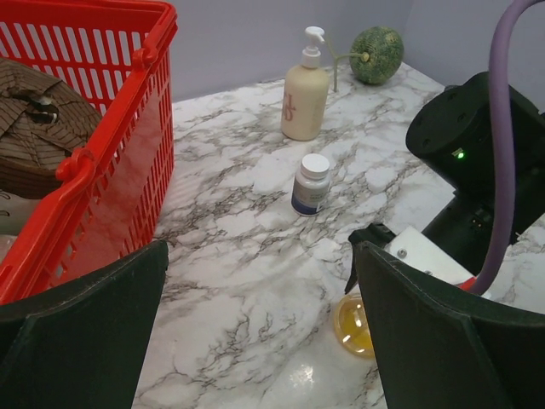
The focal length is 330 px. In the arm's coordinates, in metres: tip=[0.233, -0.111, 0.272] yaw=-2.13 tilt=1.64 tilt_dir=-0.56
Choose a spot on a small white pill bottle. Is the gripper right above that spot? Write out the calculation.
Small white pill bottle: pixel (312, 178)
Spot straight below the gripper: (254, 403)
Gap right in the image ~ 0.068 m
Gap up in the image ~ 0.255 m
Image right, in the arm's axes = (cos(yaw), sin(yaw)) = (cos(-2.13), sin(-2.13)) = (-0.531, -0.848)
Image up, in the arm's axes = (-sin(yaw), cos(yaw)) = (0.848, -0.531)
Move = gap right * image right + gap up * image up = 0.068 * (-0.531, -0.848) + 0.255 * (0.848, -0.531) = (0.180, -0.193) m
Goal = tip + move = (0.233, -0.111) + (0.180, -0.193) = (0.413, -0.304) m
Distance to move = sqrt(0.180**2 + (-0.193)**2) = 0.264 m
Lined up (within 0.02 m)? 0.264 >= 0.02, so no
